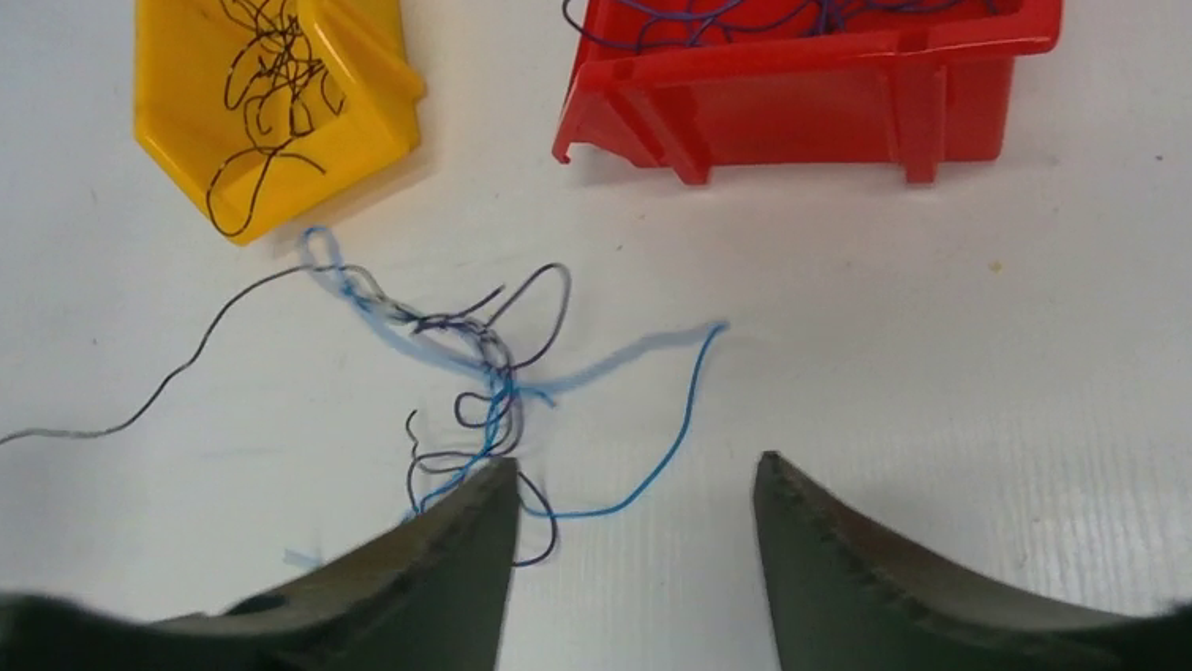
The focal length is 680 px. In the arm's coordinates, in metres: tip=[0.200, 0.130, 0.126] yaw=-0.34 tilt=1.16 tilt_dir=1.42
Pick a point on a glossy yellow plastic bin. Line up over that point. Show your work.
Glossy yellow plastic bin: at (275, 79)
Where the gripper would land: (768, 503)
Error right in the image: about -0.277 m
Error up in the image: about 0.255 m
Image right, in the arm's axes = (cos(yaw), sin(yaw)) = (cos(-0.34), sin(-0.34)) = (0.943, -0.333)
Image up, in the arm's axes = (-sin(yaw), cos(yaw)) = (0.333, 0.943)
Move = error right * image right + error up * image up = -0.277 * (0.943, -0.333) + 0.255 * (0.333, 0.943) = (-0.176, 0.333) m
New position = tip + move = (0.200, 0.130) + (-0.176, 0.333) = (0.024, 0.463) m
Distance to move = sqrt((-0.176)^2 + 0.333^2) = 0.377 m
Lined up before the move (within 0.02 m)? 0.377 >= 0.02, so no
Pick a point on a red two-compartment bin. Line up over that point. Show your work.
Red two-compartment bin: at (728, 94)
Where the gripper would land: (768, 503)
Error right in the image: about 0.008 m (measured parallel to the ground, though from here the point appears left of the landing spot)
Error up in the image: about 0.130 m
Image right, in the arm's axes = (cos(yaw), sin(yaw)) = (cos(-0.34), sin(-0.34)) = (0.943, -0.333)
Image up, in the arm's axes = (-sin(yaw), cos(yaw)) = (0.333, 0.943)
Move = error right * image right + error up * image up = 0.008 * (0.943, -0.333) + 0.130 * (0.333, 0.943) = (0.051, 0.120) m
New position = tip + move = (0.200, 0.130) + (0.051, 0.120) = (0.251, 0.250) m
Distance to move = sqrt(0.051^2 + 0.120^2) = 0.130 m
Lined up before the move (within 0.02 m)? 0.130 >= 0.02, so no
